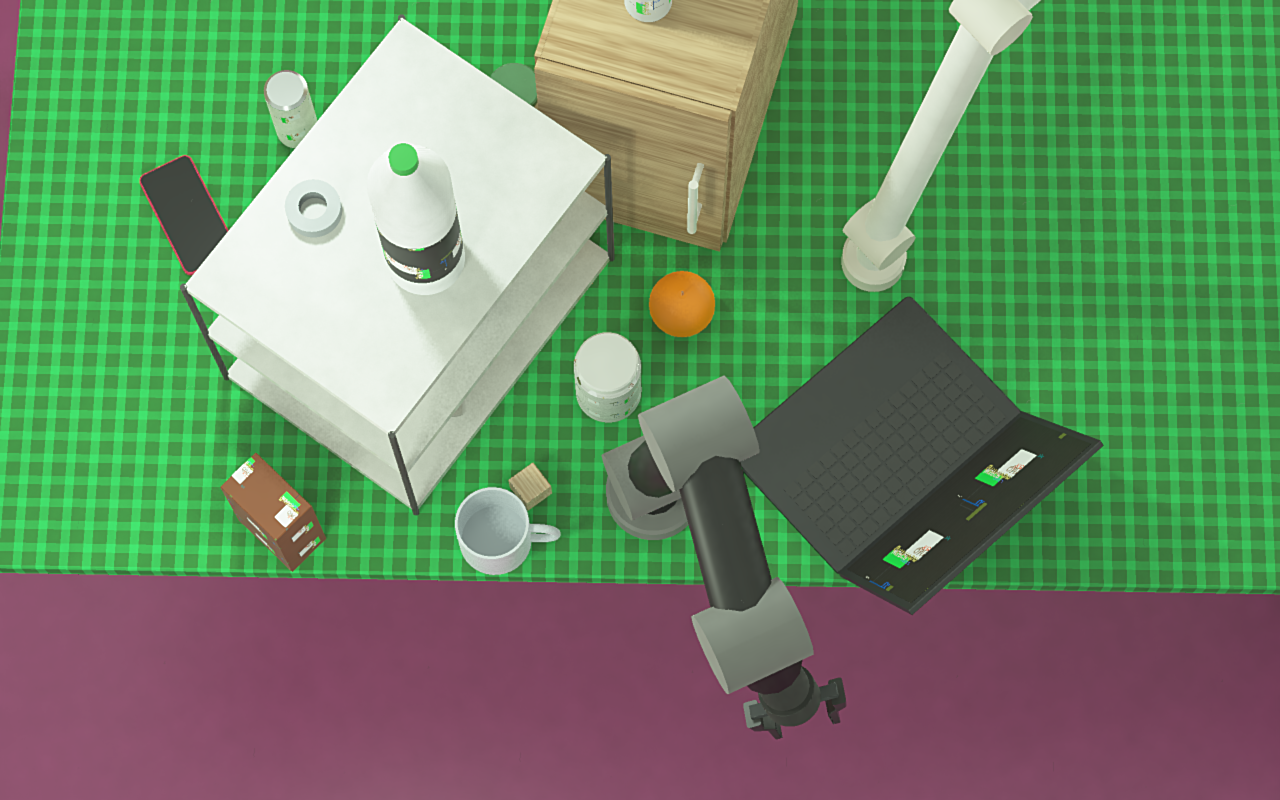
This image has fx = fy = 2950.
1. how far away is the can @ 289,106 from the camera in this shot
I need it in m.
roughly 3.56m
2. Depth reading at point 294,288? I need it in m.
roughly 3.27m
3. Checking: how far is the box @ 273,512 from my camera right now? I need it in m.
roughly 3.39m
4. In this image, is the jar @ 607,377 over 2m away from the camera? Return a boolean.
true
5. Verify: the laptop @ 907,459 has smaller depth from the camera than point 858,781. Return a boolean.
true
